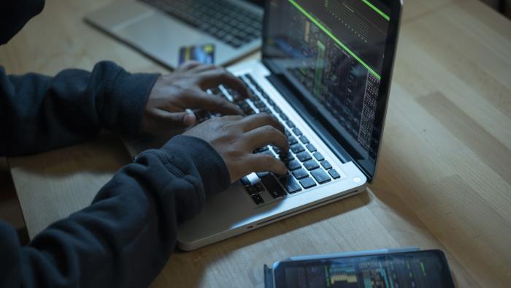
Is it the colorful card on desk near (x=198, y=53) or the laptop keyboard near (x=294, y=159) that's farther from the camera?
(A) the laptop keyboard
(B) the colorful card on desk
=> B
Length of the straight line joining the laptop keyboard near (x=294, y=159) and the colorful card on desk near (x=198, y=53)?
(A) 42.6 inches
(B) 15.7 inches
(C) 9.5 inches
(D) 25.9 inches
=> B
